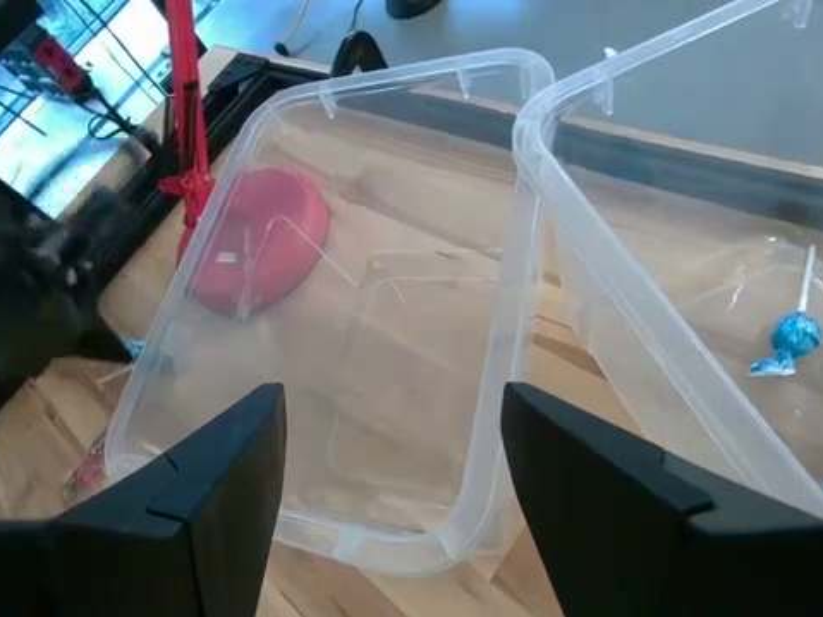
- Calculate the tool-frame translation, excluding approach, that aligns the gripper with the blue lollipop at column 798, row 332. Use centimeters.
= right 22.4 and down 5.8
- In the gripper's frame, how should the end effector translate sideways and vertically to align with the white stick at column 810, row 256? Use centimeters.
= right 25.2 and down 2.7
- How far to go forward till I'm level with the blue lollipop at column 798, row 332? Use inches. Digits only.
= 6.8
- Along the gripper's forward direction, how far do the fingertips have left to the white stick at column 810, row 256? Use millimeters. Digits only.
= 212
